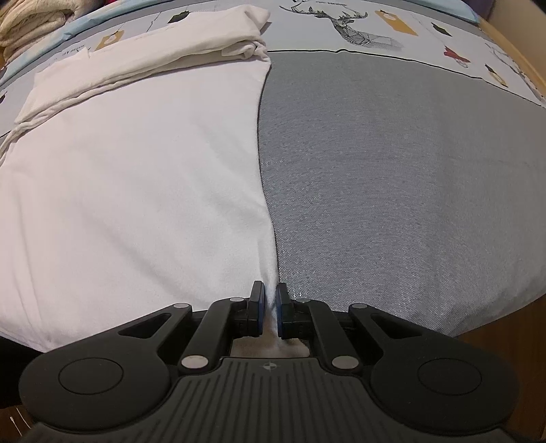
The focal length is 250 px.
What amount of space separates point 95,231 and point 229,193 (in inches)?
4.95

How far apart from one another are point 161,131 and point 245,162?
0.100 meters

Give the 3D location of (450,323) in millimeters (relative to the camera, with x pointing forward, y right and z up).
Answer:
(154, 141, -75)

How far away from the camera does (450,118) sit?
0.811 ft

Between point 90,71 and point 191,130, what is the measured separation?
0.293m

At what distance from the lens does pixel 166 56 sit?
0.823 ft

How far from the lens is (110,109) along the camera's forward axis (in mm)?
249

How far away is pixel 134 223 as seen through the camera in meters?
0.189

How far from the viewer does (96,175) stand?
0.210 m

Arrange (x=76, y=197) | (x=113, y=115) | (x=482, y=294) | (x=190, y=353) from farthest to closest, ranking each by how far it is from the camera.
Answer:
(x=113, y=115) > (x=76, y=197) > (x=482, y=294) > (x=190, y=353)

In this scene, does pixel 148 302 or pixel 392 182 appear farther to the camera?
pixel 392 182

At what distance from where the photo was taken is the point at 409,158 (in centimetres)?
21.6

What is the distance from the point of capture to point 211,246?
181mm

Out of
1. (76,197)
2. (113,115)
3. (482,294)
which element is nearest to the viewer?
(482,294)

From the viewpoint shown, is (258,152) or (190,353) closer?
(190,353)

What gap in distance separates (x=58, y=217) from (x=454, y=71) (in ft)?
2.025

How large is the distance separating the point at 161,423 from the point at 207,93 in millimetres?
285

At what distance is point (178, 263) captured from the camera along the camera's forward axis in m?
0.176

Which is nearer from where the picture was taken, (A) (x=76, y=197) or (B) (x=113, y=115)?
(A) (x=76, y=197)

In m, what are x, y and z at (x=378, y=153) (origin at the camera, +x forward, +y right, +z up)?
(0.217, 0.101, 0.070)

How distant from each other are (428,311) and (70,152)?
15.60 inches

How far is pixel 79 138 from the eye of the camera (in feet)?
0.766

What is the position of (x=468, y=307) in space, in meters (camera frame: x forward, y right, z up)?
(0.158, 0.165, -0.066)
